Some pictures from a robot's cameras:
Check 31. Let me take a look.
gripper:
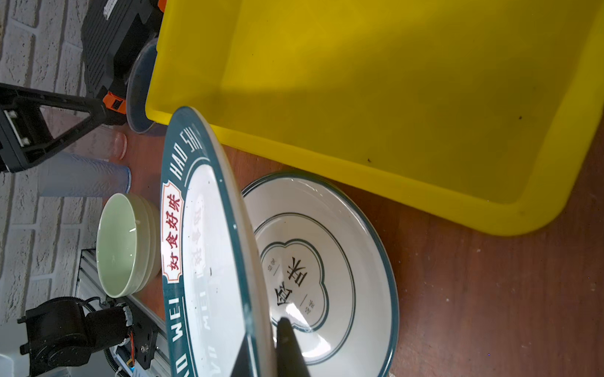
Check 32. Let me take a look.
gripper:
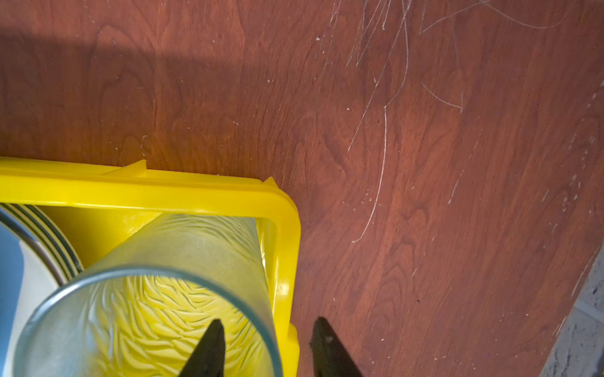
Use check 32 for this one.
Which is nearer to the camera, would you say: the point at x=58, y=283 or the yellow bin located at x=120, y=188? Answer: the yellow bin located at x=120, y=188
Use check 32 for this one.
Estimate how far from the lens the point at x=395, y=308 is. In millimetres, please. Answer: approximately 268 millimetres
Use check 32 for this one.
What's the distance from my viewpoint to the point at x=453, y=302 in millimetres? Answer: approximately 279 millimetres
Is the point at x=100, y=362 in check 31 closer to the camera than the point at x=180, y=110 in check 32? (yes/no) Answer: no
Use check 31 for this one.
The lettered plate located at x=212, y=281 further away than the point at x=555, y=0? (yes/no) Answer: no
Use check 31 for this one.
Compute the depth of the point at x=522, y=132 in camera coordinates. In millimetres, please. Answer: approximately 192 millimetres
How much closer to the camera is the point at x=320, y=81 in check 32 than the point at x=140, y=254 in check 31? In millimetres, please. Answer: 124 millimetres
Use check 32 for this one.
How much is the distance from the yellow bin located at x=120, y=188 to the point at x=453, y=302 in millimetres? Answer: approximately 313 millimetres
